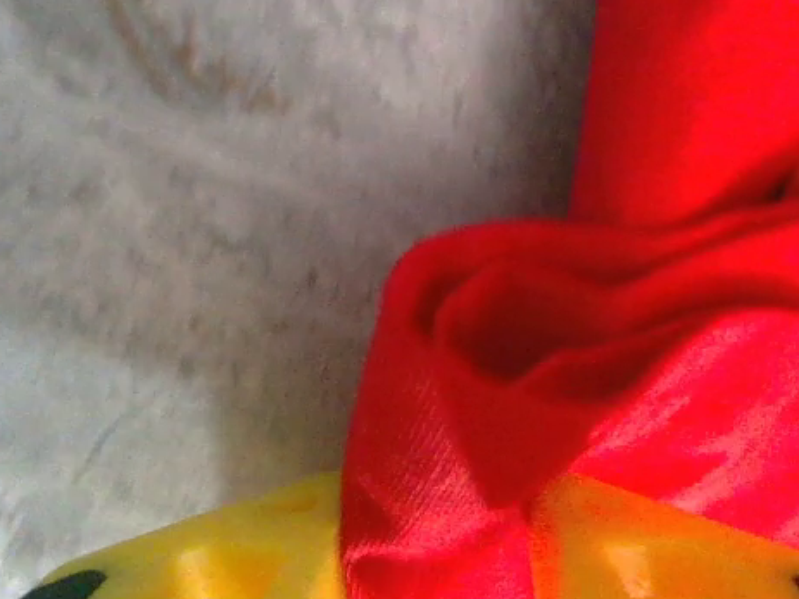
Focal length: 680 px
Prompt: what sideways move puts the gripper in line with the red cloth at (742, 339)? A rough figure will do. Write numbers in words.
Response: Four centimetres right

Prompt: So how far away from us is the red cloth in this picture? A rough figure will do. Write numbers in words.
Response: Nine centimetres

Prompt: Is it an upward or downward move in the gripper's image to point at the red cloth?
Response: Up

